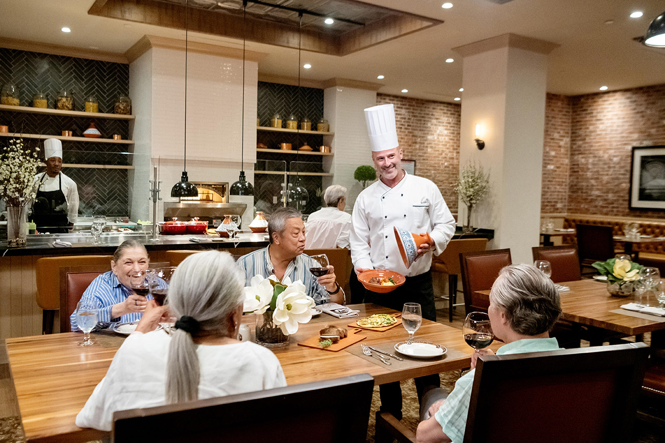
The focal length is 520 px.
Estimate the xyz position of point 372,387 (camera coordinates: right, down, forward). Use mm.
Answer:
(84, 346, 1092)

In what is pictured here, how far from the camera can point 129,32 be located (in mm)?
6484

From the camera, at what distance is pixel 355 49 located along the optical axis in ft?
23.0

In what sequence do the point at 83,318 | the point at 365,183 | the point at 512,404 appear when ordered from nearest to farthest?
the point at 512,404, the point at 83,318, the point at 365,183

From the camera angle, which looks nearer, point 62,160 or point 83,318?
point 83,318

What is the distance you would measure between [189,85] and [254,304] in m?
5.86

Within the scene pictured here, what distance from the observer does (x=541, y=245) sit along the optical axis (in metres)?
9.39

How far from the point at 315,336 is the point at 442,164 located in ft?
30.7

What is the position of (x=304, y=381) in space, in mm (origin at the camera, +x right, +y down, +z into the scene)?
(-94, 532, 1739)

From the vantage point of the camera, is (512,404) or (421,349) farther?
(421,349)

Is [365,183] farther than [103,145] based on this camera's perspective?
Yes

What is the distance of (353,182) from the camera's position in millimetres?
9227

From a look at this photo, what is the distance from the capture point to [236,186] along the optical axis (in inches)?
236

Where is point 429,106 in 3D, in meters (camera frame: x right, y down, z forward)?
(2.02, -2.38, 10.87)

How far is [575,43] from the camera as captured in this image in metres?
6.40

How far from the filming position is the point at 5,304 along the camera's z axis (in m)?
4.04

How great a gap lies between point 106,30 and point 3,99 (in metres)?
1.73

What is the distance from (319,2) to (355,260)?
3.96 metres

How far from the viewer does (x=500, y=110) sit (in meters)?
6.26

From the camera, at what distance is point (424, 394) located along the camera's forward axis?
6.79ft

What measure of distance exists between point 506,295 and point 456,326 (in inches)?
155

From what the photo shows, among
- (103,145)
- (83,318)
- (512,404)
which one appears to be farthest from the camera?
(103,145)

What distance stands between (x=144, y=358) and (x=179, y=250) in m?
3.20
